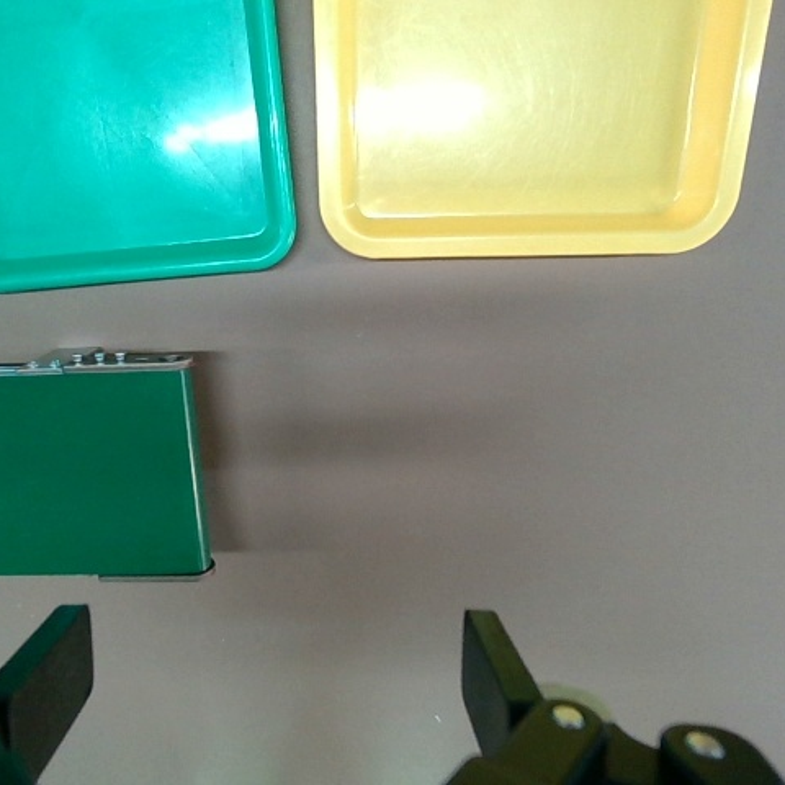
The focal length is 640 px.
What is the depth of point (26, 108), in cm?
42.8
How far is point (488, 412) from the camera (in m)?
0.474
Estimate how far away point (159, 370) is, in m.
0.407
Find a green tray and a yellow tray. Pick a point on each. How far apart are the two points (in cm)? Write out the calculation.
Green tray: pixel (97, 139), depth: about 43.1 cm
Yellow tray: pixel (489, 126), depth: about 41.5 cm
Offset across the image: about 26.5 cm
Depth offset = 43.1 - 41.5 = 1.6 cm
Total distance = sqrt(offset across the image^2 + depth offset^2) = sqrt(26.5^2 + 1.6^2) = 26.5 cm
